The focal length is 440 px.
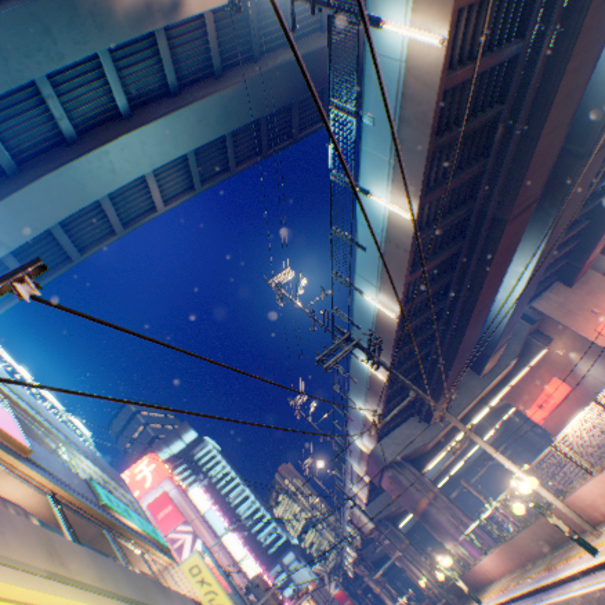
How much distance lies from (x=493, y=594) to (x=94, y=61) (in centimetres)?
2823

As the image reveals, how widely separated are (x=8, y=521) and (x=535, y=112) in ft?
52.6

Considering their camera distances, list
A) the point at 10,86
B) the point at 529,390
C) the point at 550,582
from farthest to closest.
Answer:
the point at 529,390 > the point at 10,86 > the point at 550,582

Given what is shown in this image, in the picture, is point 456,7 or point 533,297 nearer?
point 456,7

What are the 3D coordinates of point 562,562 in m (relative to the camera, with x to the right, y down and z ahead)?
(7.51, 7.57, 12.24)

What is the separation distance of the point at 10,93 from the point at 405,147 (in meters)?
16.2

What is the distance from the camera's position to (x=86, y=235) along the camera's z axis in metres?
24.0

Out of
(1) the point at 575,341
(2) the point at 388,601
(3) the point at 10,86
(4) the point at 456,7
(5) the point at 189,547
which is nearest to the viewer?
(4) the point at 456,7

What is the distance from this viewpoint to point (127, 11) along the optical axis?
1875 cm

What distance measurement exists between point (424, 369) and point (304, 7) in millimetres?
21091

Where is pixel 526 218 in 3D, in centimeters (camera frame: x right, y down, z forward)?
(869, -309, 1797)

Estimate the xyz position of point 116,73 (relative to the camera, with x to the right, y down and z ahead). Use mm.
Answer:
(-8327, -10012, 20732)

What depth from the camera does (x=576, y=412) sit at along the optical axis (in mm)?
36304

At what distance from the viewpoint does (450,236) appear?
704 inches

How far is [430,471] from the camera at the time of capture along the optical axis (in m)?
40.3

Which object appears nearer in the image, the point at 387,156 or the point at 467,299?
the point at 387,156

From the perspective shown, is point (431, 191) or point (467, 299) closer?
point (431, 191)

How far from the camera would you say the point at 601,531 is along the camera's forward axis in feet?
37.8

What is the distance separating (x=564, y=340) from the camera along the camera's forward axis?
33673 mm

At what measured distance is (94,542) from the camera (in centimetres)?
1047

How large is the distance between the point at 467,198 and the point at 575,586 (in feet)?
41.1

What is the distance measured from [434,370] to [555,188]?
10.3 m

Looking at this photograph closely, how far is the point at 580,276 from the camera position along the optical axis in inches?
1406
